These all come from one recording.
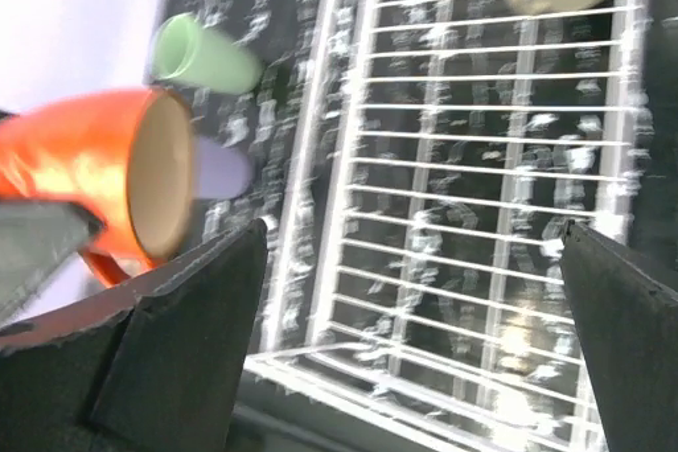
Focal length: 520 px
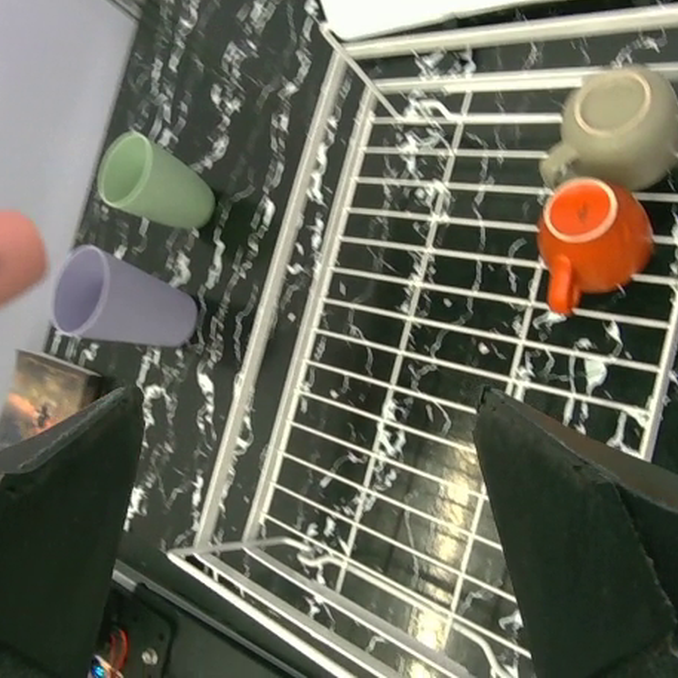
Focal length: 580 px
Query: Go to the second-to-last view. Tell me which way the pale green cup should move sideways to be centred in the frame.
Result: Right
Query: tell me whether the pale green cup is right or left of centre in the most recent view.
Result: Left
